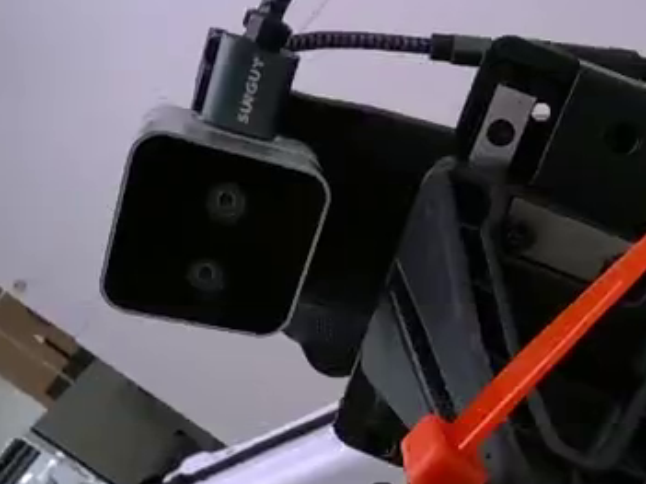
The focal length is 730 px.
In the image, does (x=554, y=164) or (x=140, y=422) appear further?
(x=140, y=422)

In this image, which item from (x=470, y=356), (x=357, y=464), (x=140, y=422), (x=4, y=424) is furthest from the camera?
(x=4, y=424)

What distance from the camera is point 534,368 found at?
0.10m

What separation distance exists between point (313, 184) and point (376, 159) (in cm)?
2.1

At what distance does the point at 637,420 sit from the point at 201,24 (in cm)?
77.8

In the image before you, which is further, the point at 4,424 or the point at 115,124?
the point at 4,424

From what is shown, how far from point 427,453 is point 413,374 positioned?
0.04 meters

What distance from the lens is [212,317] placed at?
16.2 centimetres

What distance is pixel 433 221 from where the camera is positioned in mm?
131

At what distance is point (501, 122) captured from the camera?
0.495 feet

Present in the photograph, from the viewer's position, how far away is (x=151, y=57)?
32.47 inches

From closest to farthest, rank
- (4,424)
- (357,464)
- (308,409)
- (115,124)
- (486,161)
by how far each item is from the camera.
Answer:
1. (486,161)
2. (357,464)
3. (115,124)
4. (308,409)
5. (4,424)

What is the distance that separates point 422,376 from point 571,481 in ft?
0.13

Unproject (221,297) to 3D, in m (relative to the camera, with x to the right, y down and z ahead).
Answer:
(-0.021, 0.012, 0.160)

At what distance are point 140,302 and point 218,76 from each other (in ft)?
0.17

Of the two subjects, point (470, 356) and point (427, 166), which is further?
point (427, 166)

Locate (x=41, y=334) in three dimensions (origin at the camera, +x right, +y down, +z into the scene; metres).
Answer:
(-1.017, 0.338, 2.750)

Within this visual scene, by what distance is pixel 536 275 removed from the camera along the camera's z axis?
0.13 meters

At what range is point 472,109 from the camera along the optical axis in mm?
153

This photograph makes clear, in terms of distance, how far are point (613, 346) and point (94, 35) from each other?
798 millimetres

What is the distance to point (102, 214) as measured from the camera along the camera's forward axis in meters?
0.87

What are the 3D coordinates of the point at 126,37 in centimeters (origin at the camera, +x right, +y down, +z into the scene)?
(-21.3, -22.3, 82.1)

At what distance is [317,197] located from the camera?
153mm
